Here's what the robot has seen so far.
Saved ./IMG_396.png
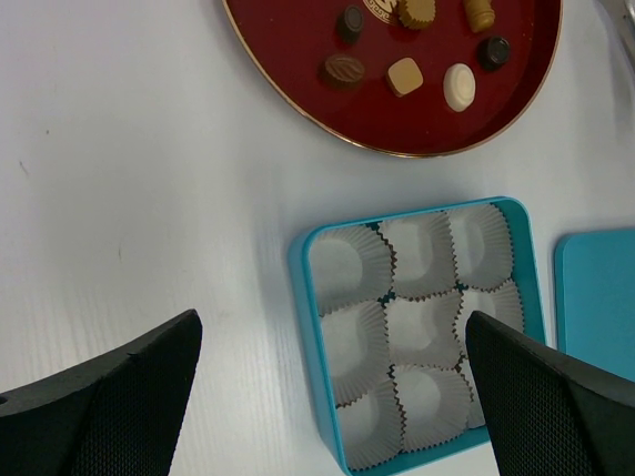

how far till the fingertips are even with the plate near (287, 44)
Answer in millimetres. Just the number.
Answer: 260
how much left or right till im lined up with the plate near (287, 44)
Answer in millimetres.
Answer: left 37
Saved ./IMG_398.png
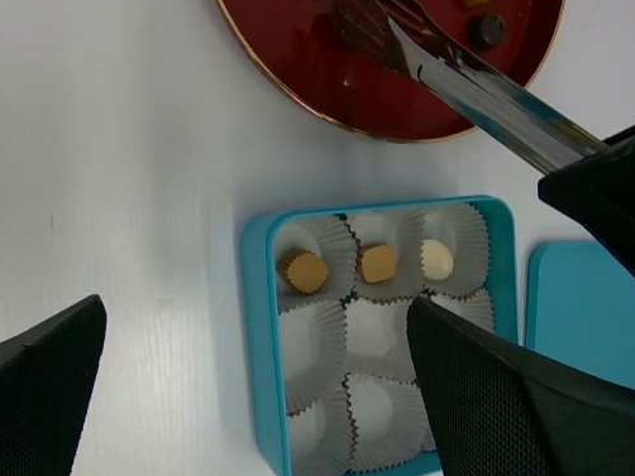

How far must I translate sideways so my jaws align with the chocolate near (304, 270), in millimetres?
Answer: right 29
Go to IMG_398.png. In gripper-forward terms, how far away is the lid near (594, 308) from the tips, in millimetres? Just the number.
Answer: 158
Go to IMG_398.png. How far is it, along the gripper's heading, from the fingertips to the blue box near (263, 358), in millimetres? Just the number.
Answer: 65
